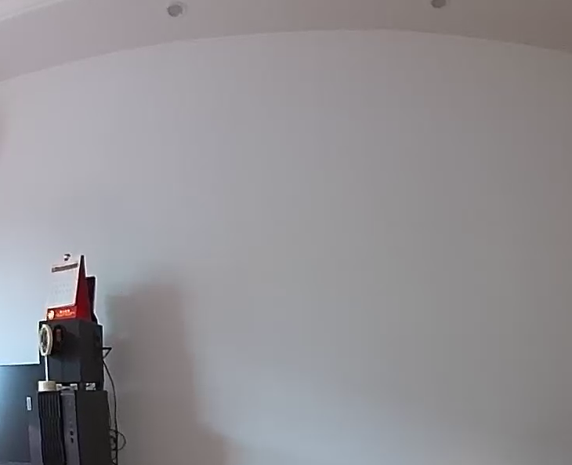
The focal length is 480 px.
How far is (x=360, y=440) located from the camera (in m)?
1.49

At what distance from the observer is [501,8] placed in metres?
1.83

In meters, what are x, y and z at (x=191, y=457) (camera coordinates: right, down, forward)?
(-0.320, 0.742, 1.467)

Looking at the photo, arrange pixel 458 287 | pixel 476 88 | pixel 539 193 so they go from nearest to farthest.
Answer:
pixel 458 287 < pixel 539 193 < pixel 476 88

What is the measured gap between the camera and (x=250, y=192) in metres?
1.79

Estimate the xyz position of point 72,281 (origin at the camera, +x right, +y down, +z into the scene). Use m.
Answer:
(-0.671, 0.131, 1.415)

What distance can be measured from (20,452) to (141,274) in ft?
2.50

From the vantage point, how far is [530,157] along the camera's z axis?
73.26 inches

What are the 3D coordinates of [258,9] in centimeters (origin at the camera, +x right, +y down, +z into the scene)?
(-10.6, -95.7, 189.5)

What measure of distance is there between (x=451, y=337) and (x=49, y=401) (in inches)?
52.50

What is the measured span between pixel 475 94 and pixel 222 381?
62.33 inches

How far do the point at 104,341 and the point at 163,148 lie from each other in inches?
30.65

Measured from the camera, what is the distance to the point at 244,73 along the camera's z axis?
197.9 centimetres

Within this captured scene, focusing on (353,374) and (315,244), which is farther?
(315,244)

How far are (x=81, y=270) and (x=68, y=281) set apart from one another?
54mm

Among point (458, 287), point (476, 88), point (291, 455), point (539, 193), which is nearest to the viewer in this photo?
point (291, 455)

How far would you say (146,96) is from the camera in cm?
195.4

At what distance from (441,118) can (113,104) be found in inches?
53.78

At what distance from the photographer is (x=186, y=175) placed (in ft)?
5.97

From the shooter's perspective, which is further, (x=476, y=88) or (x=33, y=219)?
(x=476, y=88)

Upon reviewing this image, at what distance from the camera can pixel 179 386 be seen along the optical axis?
1.55 metres

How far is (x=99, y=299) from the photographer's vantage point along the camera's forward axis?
1.66m

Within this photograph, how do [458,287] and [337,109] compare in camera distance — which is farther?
[337,109]
